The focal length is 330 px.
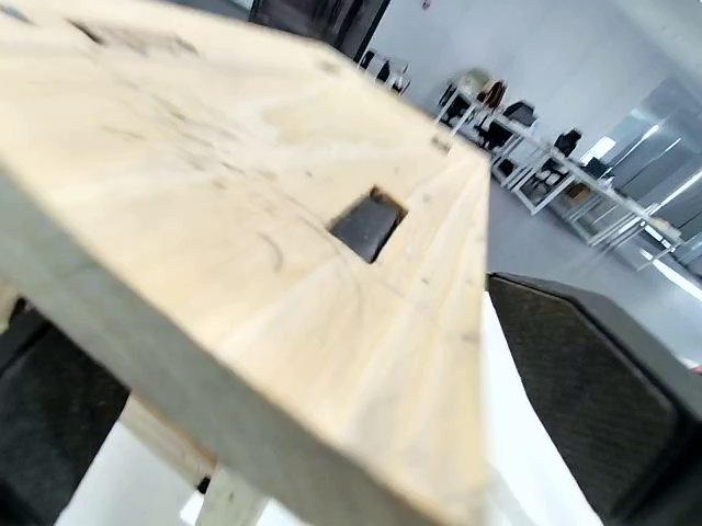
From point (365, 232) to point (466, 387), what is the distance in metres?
0.04

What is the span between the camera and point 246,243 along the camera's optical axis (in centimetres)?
6.6

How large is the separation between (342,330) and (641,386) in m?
0.06

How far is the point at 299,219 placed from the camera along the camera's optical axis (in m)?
0.08

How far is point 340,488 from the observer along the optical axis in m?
0.05

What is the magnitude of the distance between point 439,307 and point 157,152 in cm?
7.0

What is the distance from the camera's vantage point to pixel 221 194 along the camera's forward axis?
72mm

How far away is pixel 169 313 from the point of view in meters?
0.05

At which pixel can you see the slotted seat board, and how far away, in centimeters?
(221, 252), 6.1 centimeters

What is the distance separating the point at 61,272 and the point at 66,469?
4.7 centimetres

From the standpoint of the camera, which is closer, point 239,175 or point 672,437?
point 672,437

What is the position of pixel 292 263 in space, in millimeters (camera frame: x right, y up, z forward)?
(-11, 3, 67)

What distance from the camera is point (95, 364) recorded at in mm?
74

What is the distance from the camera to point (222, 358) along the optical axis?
48mm

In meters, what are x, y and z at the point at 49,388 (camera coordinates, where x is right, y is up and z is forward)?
(-0.058, -0.022, 0.064)

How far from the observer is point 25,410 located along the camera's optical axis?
0.06m

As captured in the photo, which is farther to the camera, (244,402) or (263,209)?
(263,209)
